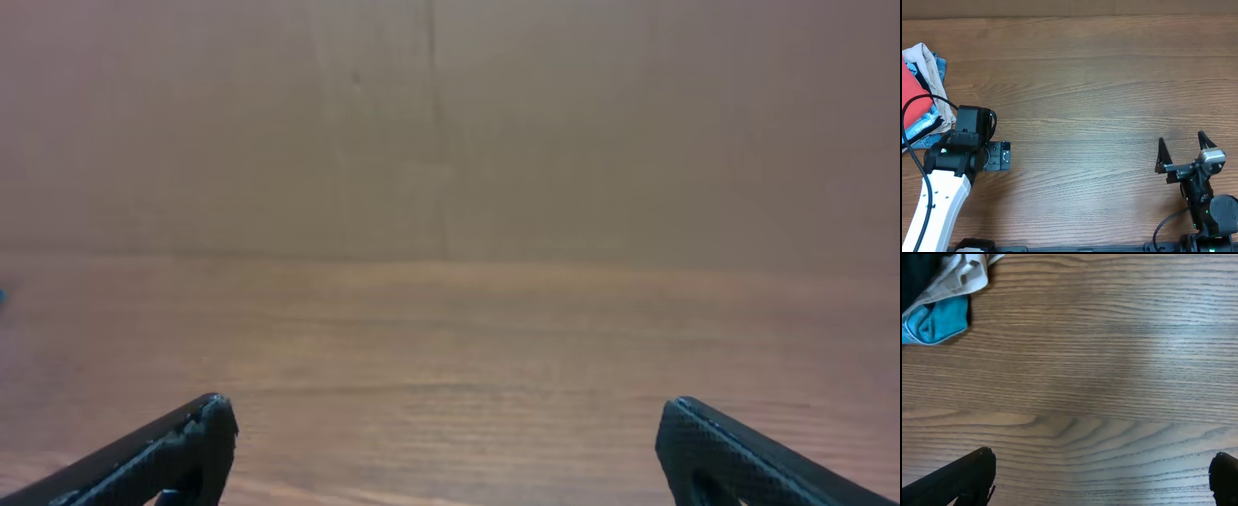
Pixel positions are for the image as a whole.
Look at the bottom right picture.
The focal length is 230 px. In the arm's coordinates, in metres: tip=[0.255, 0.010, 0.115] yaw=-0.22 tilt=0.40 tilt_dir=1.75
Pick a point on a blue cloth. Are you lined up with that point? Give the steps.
Blue cloth: pixel (930, 320)
Where the gripper would land: (1124, 404)
Gap right in the image ≈ -0.178 m
Gap up in the image ≈ 0.076 m
Image right, in the arm's axes = (cos(yaw), sin(yaw)) = (cos(-0.22), sin(-0.22)) = (0.976, -0.218)
Image up, in the arm's axes = (-sin(yaw), cos(yaw)) = (0.218, 0.976)
Move = gap right × image right + gap up × image up = -0.178 × (0.976, -0.218) + 0.076 × (0.218, 0.976) = (-0.157, 0.113) m
Target = tip + move = (0.255, 0.010) + (-0.157, 0.113) = (0.098, 0.123) m
Distance to move = √((-0.157)² + 0.113²) = 0.193 m
Lined up (within 0.02 m)? 0.193 ≥ 0.02, so no
